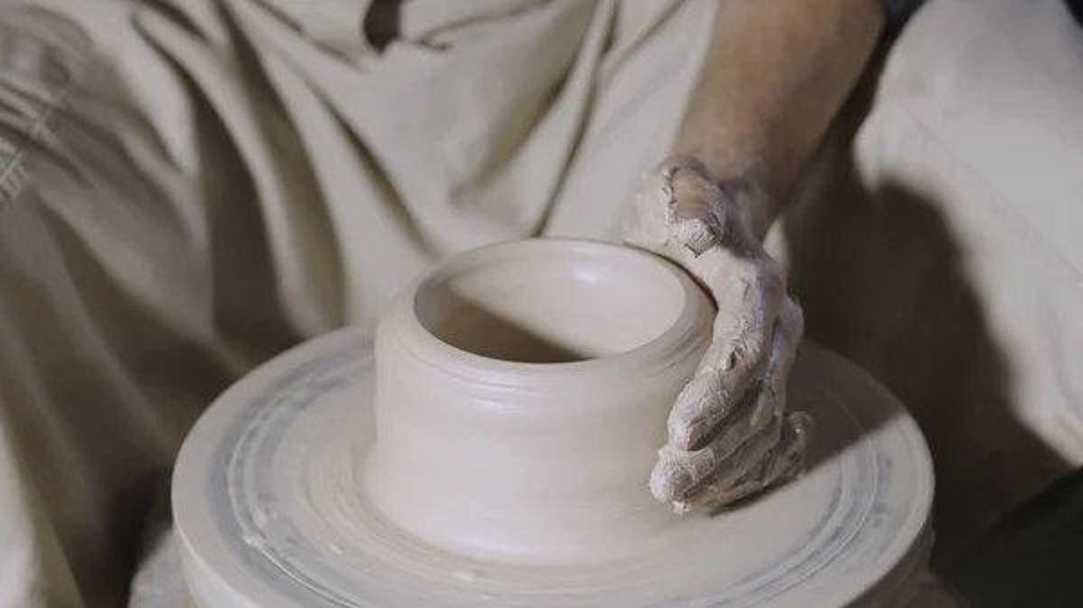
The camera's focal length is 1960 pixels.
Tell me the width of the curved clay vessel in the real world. 16.0 centimetres
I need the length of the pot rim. 14.9 centimetres
